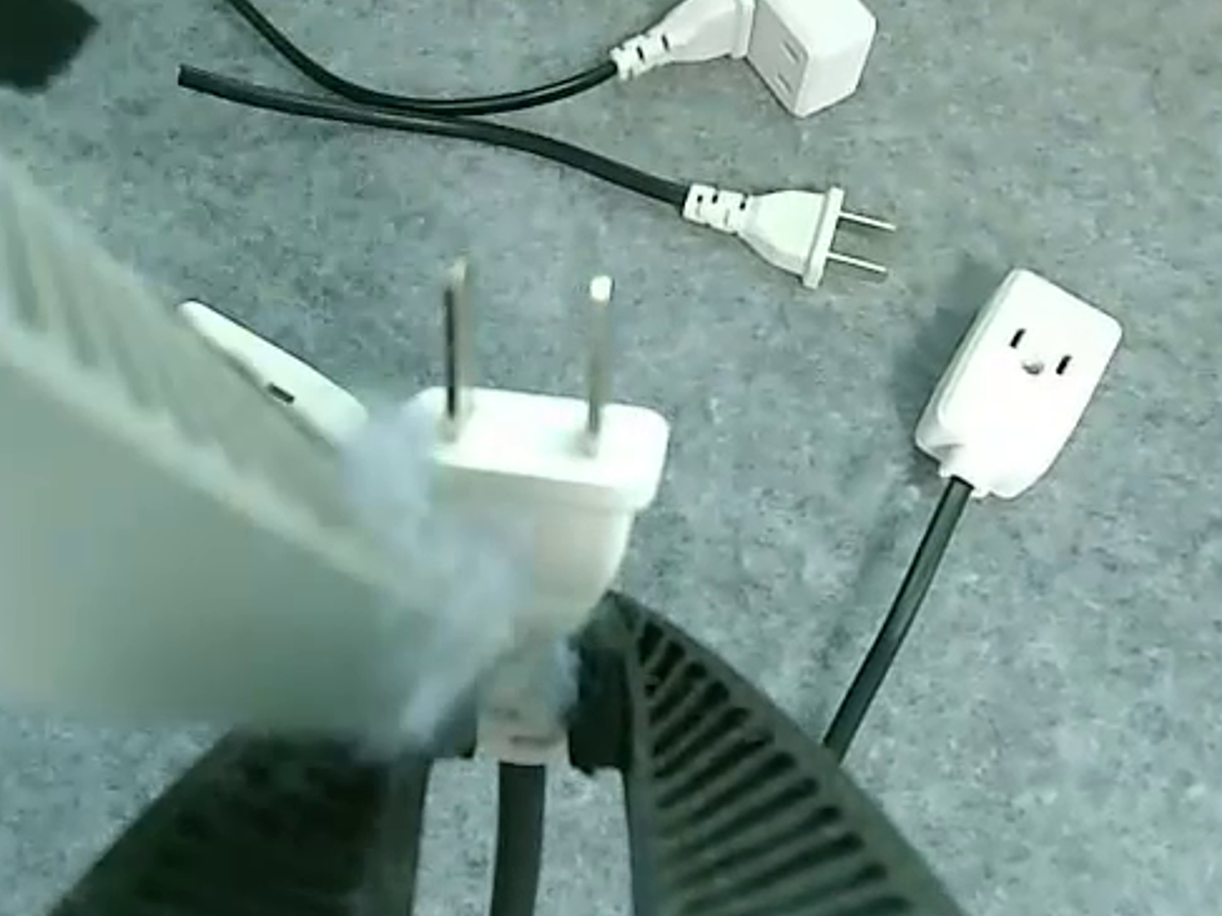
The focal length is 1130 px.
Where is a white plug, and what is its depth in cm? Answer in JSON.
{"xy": [1022, 375], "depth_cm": 25.7}
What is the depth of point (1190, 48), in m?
0.328
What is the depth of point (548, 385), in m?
0.267
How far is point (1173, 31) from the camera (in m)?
0.330
